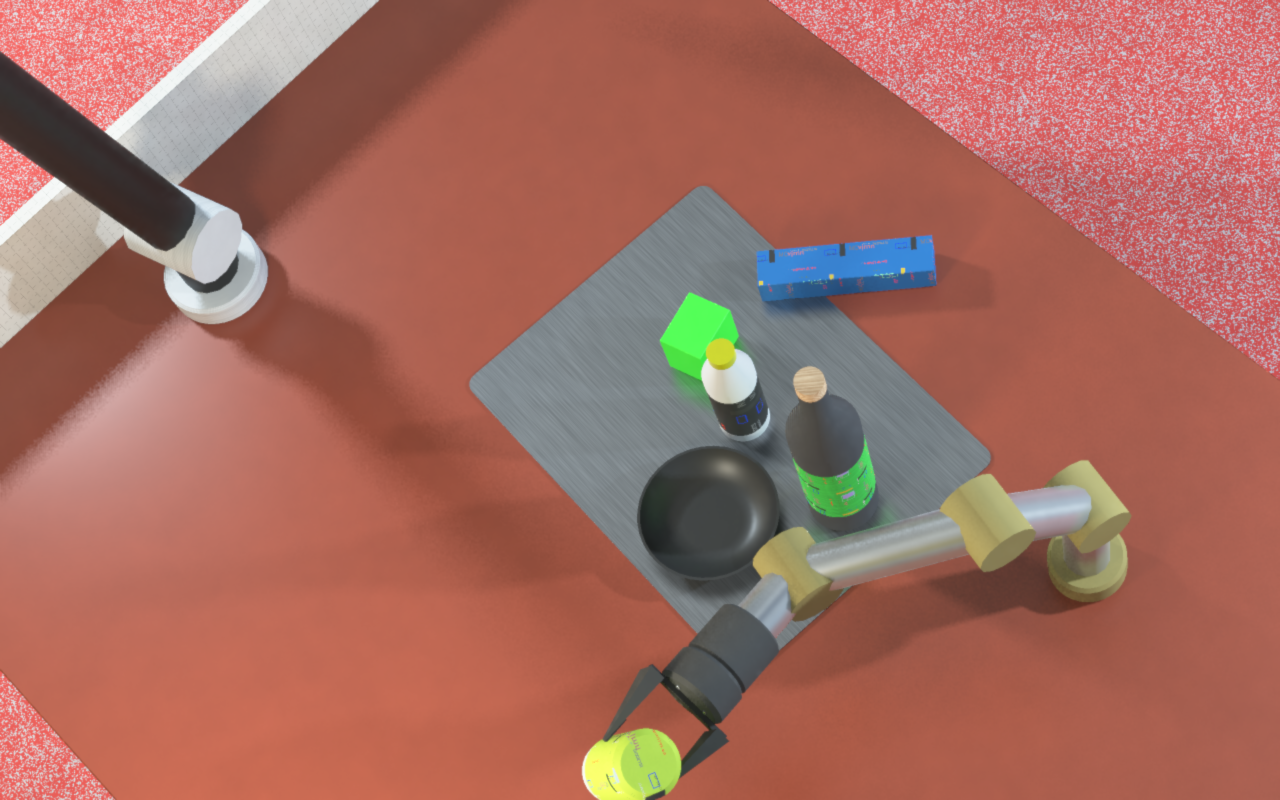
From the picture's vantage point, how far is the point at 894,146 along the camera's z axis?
105.37 inches

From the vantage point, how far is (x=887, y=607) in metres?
2.453

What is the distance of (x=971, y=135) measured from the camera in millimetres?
3554

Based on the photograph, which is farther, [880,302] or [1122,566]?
[880,302]

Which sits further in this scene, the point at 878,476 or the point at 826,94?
the point at 826,94

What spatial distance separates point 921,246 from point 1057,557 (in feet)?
1.271

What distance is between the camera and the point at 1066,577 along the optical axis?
2.394 metres

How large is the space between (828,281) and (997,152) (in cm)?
103.9

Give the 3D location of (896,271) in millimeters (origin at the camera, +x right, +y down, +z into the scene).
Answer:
(280, -140, 2565)

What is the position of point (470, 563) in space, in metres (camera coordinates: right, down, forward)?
(-0.185, 0.178, 2.563)

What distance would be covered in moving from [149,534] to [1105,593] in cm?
105.9

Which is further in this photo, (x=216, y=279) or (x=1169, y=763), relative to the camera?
(x=216, y=279)

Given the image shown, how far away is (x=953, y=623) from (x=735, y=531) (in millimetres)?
253

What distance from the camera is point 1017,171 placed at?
351.5 centimetres

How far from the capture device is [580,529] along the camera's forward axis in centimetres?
255.5

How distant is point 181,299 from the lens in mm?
2730

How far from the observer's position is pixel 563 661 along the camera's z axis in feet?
8.189
